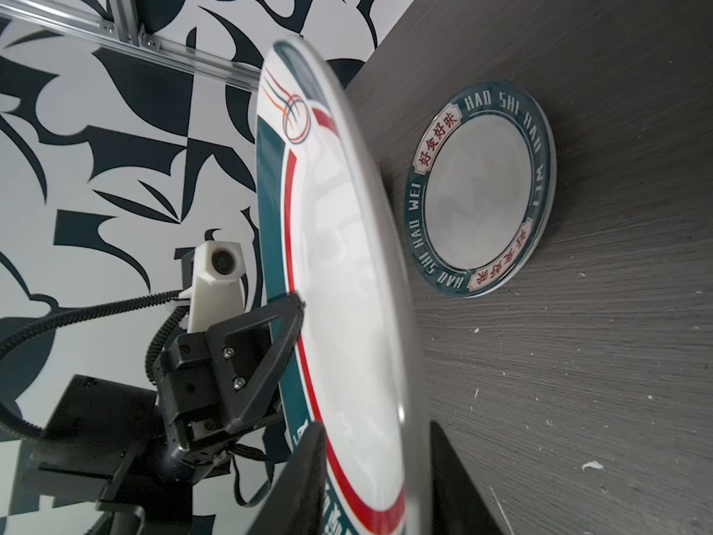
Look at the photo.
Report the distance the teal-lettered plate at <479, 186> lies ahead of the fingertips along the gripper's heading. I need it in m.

Counting only the direction the gripper points, the teal-lettered plate at <479, 186> is ahead of the jaw tips by 0.277 m.

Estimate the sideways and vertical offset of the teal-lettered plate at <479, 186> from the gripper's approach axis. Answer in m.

The alignment correction needed for the teal-lettered plate at <479, 186> in the gripper frame is 0.112 m right and 0.025 m down.

